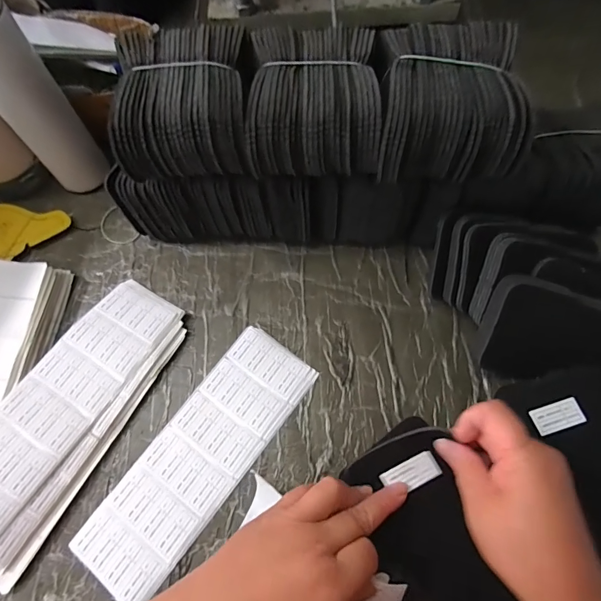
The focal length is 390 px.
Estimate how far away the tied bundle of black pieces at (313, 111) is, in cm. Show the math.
Endpoints: (313, 30), (313, 176)
Real size ≈ 13.3 cm
Size in pixels = 176 - 30 = 146 px
Depth = focal length * real size / size in pixels = 390 * 13.3 / 146 = 35.5 cm
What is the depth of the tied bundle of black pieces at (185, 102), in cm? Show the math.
Endpoints: (176, 27), (176, 177)
Real size ≈ 13.8 cm
Size in pixels = 177 - 27 = 150 px
Depth = focal length * real size / size in pixels = 390 * 13.8 / 150 = 35.9 cm
